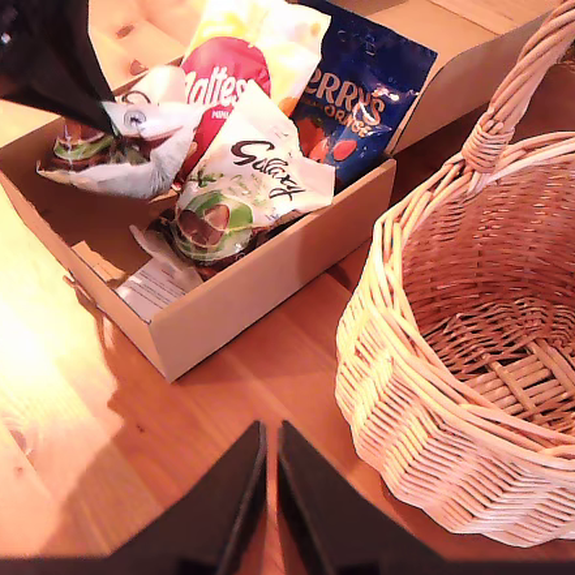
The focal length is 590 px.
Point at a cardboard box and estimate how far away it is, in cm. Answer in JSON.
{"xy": [89, 237], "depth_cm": 45.2}
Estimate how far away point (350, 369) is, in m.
0.290
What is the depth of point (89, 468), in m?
0.347
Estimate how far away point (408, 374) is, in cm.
24.3
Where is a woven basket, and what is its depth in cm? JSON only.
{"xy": [503, 342], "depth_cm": 37.1}
